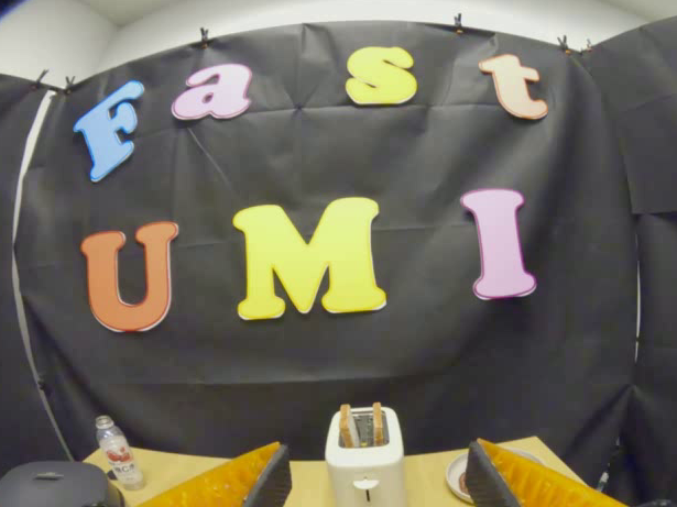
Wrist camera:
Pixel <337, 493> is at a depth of 43.4 cm.
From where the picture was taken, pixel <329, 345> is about 80.8 cm away.
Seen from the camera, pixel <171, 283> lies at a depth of 82.1 cm.
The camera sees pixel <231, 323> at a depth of 81.7 cm.
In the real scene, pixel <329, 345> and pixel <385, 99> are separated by 78.2 cm, point to point.
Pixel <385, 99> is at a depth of 93.1 cm.
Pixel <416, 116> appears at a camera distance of 92.2 cm.
